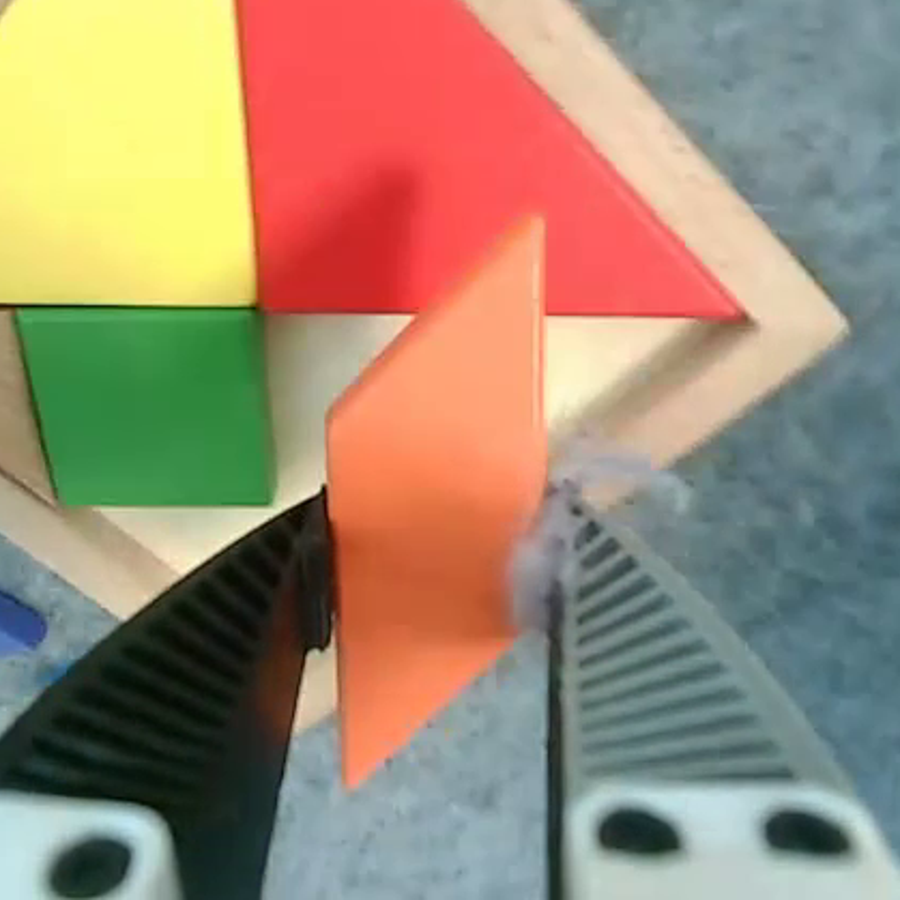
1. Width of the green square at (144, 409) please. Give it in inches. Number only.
1.4
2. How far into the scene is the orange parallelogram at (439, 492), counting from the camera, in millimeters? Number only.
115
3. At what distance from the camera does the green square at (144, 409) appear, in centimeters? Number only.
15.0
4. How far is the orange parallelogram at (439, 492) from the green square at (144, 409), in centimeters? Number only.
5.6
